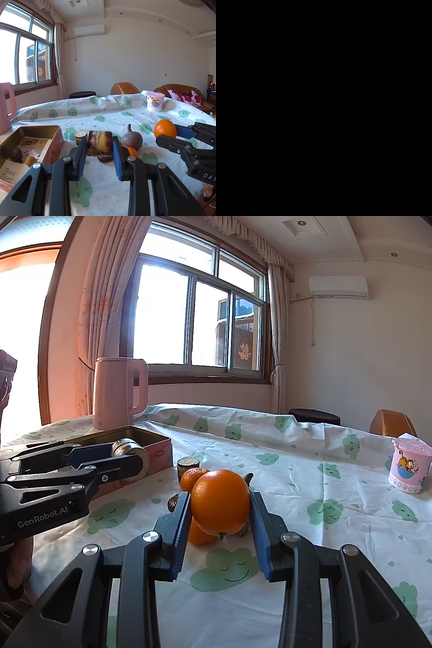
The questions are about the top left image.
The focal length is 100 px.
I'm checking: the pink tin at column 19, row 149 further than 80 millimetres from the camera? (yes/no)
Yes

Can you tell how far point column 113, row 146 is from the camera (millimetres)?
102 millimetres

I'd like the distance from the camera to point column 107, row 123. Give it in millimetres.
360 millimetres

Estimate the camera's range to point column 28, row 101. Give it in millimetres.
1198 millimetres

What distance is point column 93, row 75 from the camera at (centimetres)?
250.0 centimetres

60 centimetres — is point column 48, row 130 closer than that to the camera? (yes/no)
Yes

